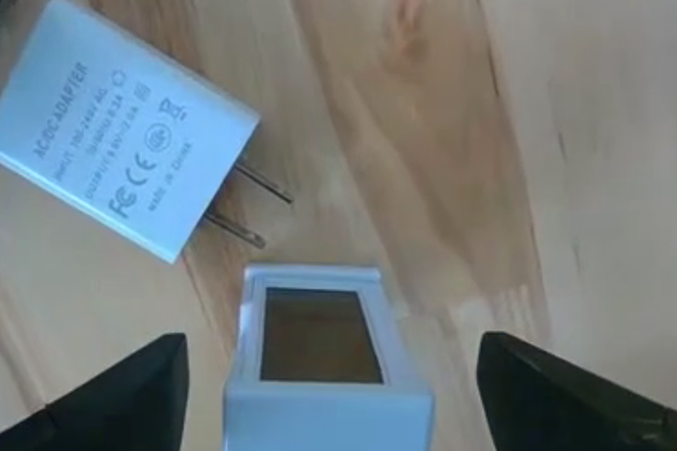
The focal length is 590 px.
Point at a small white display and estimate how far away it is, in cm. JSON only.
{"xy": [330, 368], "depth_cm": 10.2}
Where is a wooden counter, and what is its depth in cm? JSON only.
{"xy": [570, 137], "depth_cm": 14.2}
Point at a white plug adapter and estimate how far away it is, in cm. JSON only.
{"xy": [119, 126], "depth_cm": 11.5}
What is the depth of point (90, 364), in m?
0.158
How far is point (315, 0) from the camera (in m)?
0.131
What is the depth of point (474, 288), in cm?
15.4
